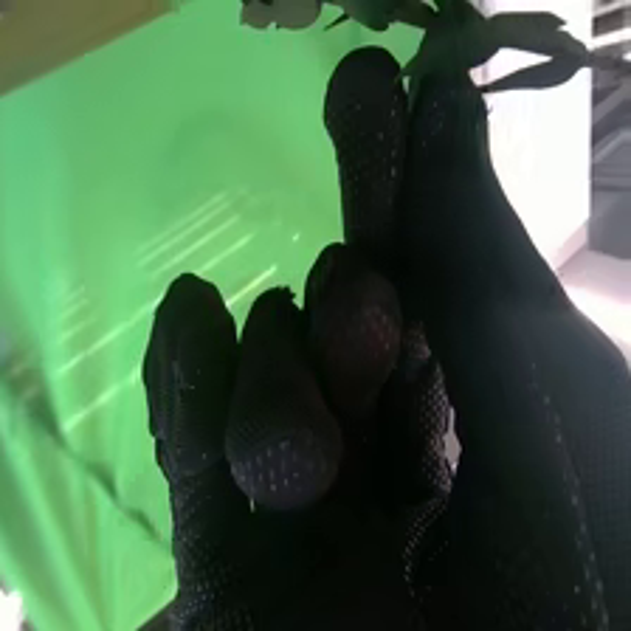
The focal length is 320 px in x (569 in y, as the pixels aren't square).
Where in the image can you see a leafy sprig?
[536, 32]

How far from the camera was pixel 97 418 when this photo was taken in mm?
1173

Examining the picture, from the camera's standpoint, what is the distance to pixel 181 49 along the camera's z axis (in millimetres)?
981

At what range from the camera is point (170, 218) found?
1087 millimetres

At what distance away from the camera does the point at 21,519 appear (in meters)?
1.144

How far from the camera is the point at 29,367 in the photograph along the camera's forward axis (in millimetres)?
1072

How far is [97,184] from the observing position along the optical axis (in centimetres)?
100.1

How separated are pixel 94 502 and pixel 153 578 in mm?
300

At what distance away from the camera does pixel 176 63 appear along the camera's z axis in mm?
983

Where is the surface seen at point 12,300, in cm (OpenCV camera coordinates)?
(-98.5, -2.4, 101.7)

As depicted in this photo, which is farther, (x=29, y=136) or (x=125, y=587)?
(x=125, y=587)

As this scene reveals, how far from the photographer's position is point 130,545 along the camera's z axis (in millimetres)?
1287

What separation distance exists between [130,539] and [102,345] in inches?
18.83

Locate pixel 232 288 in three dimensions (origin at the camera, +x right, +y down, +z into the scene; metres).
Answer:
(-0.325, -0.052, 1.200)

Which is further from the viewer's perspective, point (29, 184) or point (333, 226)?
point (333, 226)

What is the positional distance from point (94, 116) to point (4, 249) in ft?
1.237

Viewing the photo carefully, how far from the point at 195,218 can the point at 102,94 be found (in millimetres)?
328
